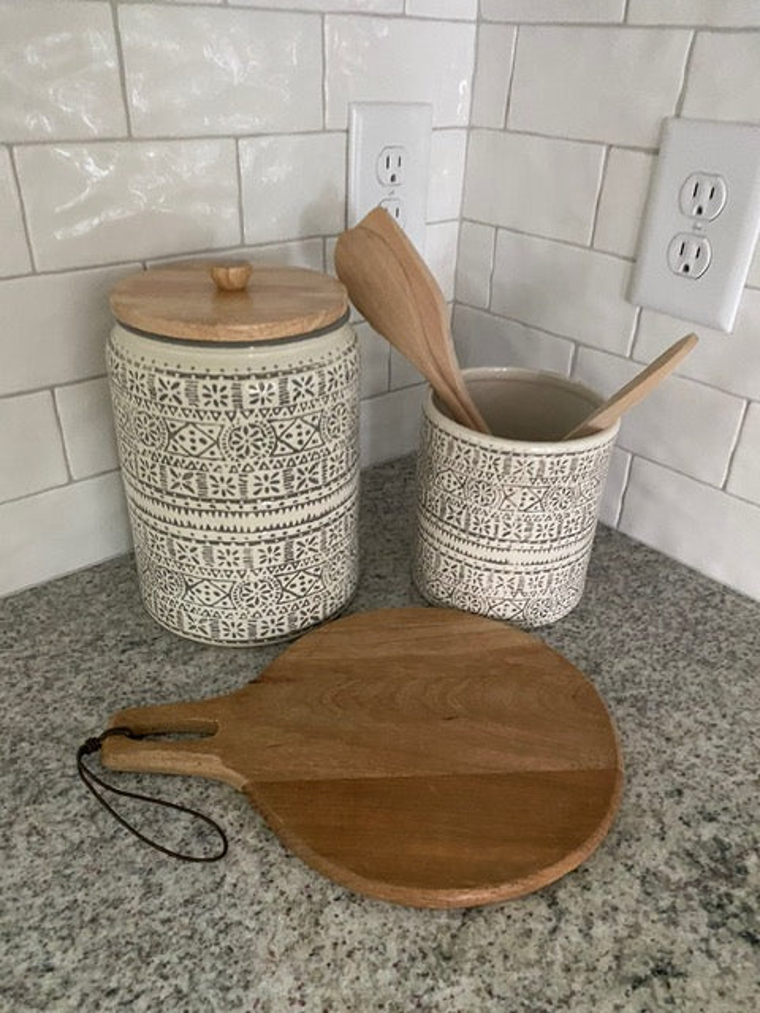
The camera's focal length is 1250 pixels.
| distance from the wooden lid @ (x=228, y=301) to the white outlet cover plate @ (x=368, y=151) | 26.4 centimetres. |
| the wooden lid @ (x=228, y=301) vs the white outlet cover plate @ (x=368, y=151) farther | The white outlet cover plate. |
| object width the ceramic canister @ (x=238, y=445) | 14.9 centimetres. |
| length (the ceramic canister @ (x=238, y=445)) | 23.8 centimetres. |
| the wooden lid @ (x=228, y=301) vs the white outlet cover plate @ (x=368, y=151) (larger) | The wooden lid. |
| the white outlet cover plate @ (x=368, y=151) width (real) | 6.4 centimetres. |
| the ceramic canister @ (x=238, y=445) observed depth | 76.8 centimetres. |
